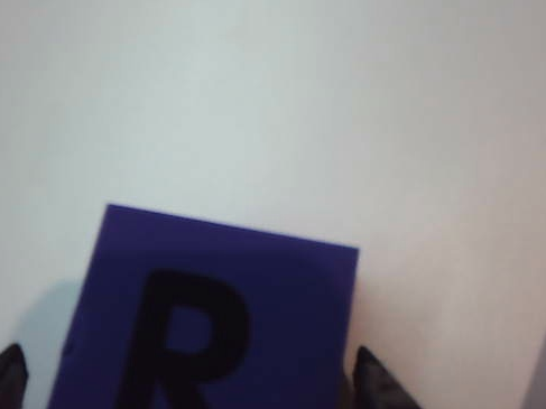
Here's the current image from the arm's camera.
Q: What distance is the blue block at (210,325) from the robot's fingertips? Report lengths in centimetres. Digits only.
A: 1.1
